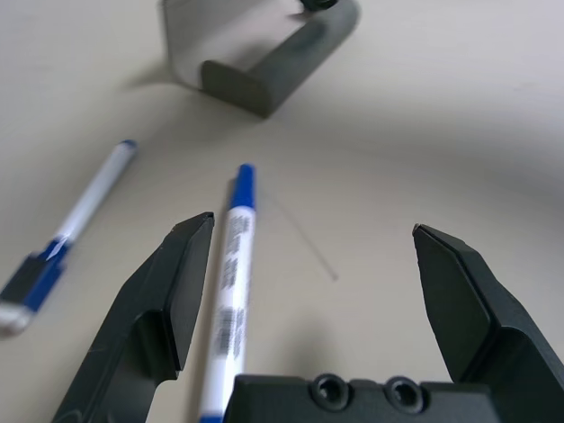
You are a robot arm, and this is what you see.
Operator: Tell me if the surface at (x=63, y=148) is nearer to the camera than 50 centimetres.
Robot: yes
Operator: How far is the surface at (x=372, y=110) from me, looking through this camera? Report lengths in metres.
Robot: around 0.267 metres
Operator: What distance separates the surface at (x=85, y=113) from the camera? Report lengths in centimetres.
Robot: around 23.9 centimetres
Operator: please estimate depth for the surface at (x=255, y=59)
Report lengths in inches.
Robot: around 11.6 inches
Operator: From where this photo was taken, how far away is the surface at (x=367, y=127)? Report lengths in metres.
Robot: around 0.255 metres
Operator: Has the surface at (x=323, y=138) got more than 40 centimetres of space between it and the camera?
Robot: no
